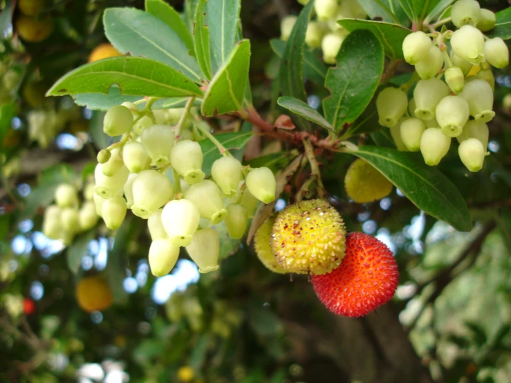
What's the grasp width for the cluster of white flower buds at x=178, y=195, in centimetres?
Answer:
around 4.0 centimetres
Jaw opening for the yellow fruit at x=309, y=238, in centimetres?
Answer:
around 1.8 centimetres
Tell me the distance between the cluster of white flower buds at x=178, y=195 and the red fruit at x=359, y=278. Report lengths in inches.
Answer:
around 1.9 inches
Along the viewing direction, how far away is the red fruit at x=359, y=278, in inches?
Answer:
around 6.9 inches
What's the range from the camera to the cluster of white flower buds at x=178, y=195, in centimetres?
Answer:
around 16.7 centimetres
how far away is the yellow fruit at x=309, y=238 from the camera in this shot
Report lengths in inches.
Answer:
around 6.6 inches
